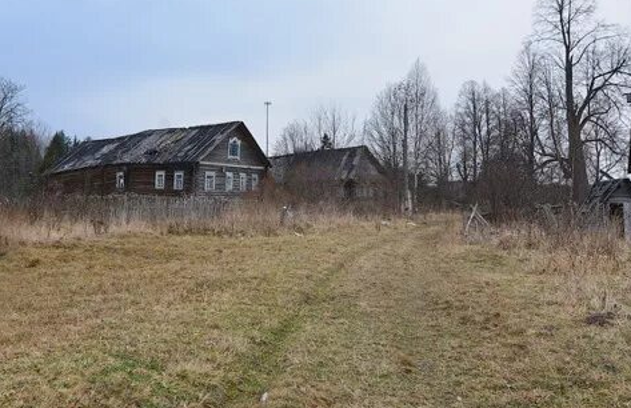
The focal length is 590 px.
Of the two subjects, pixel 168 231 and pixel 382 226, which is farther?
pixel 382 226

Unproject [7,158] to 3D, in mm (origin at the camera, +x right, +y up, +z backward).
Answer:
(-32586, 4768, -58763)

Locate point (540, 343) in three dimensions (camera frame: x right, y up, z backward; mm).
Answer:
(2659, -1648, -7853)

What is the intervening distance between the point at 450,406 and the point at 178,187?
113 feet

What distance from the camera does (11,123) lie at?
201ft

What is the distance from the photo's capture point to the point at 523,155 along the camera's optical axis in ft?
137

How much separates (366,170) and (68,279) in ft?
153

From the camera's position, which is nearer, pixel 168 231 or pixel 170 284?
pixel 170 284

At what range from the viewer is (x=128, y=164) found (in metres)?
40.4

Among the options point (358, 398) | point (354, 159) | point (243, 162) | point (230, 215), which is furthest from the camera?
point (354, 159)

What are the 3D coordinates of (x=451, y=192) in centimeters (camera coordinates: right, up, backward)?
(1237, 126, -5819)

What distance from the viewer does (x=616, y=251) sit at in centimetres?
1573

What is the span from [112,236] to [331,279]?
34.4 ft

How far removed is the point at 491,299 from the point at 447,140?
56.9 m

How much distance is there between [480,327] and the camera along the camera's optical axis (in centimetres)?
894

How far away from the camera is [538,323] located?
8878 mm

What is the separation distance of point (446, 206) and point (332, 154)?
11.8m

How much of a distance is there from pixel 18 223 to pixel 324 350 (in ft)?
49.4

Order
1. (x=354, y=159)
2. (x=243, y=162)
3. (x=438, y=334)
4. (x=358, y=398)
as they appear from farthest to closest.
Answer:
(x=354, y=159), (x=243, y=162), (x=438, y=334), (x=358, y=398)

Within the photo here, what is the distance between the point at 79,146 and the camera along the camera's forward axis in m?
47.3

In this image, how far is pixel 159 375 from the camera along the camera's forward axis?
5928mm

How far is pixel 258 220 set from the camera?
86.1 feet
